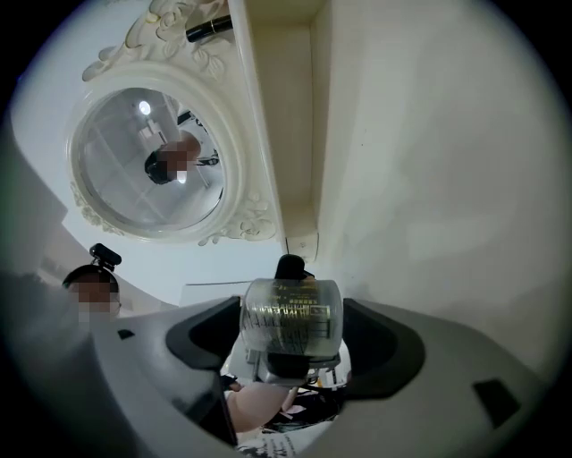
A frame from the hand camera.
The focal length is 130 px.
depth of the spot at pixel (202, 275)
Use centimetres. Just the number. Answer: 80.3
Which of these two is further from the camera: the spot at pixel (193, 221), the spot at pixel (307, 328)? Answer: spot at pixel (193, 221)
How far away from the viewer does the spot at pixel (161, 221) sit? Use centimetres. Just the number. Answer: 40.9
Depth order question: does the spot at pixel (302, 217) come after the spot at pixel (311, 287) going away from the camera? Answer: Yes.
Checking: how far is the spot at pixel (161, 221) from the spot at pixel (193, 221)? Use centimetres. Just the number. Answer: 15.7
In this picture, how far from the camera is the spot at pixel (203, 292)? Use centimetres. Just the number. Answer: 101.0
